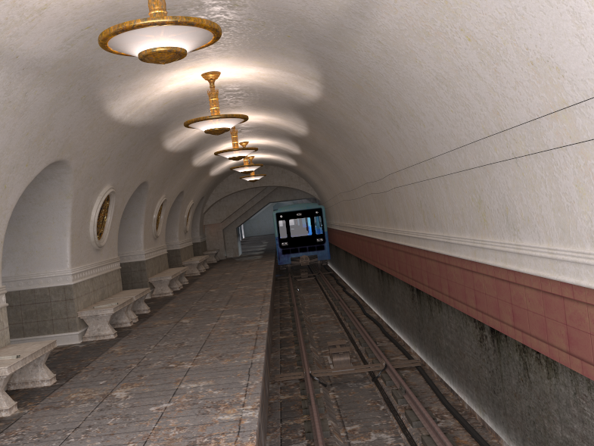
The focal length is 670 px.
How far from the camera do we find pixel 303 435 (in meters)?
8.34

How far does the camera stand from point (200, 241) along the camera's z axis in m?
28.9

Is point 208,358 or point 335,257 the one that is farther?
point 335,257

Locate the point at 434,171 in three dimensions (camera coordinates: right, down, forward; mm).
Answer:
(1666, -626, 8224)

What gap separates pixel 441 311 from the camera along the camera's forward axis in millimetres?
9842

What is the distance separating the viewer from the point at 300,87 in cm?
1064

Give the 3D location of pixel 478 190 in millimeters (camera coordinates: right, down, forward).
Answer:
(1808, -326, 6791)

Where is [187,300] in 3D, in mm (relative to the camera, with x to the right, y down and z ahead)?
(-2531, 1795, 15393)

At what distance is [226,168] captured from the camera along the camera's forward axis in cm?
2610

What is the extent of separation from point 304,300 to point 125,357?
1324 cm

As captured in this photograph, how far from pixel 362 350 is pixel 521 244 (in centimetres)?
742

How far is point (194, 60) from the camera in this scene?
30.5 feet

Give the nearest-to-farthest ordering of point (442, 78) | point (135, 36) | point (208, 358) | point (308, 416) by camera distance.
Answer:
point (135, 36) → point (442, 78) → point (208, 358) → point (308, 416)

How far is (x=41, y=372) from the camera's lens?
795 centimetres

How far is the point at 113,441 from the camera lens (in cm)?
553

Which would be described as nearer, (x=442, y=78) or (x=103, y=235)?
(x=442, y=78)

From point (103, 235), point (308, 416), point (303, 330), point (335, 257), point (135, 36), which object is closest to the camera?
point (135, 36)

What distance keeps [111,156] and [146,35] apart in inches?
270

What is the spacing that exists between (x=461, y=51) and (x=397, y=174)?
527 centimetres

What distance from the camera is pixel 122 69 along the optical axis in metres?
8.48

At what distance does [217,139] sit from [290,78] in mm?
7963

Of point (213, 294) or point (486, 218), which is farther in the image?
point (213, 294)

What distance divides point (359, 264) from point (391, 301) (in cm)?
525
